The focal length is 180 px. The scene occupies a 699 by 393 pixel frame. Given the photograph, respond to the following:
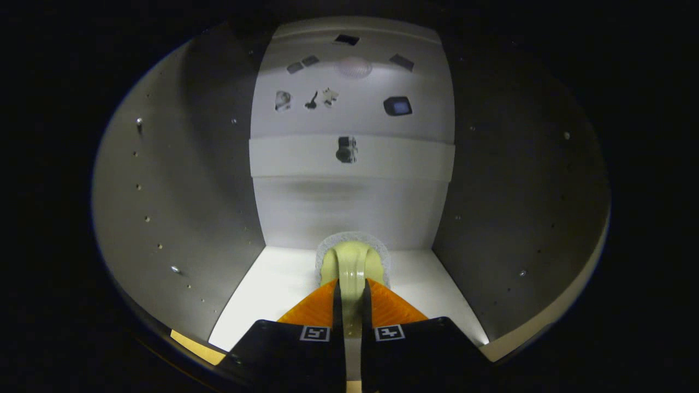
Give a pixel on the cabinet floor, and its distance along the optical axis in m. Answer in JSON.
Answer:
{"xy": [272, 284], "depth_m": 0.221}

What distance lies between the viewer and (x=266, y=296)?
19.3 cm

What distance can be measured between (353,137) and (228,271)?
0.950ft

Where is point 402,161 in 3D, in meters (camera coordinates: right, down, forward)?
(0.074, -0.076, 0.265)

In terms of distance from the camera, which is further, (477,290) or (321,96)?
(321,96)

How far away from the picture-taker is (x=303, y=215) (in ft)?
0.967

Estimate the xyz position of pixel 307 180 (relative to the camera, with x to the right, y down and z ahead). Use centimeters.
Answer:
(-7.4, -4.1, 27.1)

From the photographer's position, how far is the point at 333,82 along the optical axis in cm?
21.9

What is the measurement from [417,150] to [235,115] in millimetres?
287

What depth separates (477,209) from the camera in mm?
207

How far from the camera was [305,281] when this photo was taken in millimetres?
235

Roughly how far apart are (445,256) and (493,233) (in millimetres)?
129

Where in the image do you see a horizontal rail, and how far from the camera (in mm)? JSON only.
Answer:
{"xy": [294, 156], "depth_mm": 256}

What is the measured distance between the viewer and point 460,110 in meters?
0.218

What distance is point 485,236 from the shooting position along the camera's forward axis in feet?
0.604

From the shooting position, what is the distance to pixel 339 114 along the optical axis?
0.238 metres

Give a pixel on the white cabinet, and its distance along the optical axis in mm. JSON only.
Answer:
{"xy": [350, 208], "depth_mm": 292}

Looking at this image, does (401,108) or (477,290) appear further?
(401,108)

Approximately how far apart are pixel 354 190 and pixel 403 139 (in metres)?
0.122

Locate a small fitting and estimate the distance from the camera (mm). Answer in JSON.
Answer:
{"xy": [346, 150], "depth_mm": 257}

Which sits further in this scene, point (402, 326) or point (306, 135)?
point (306, 135)
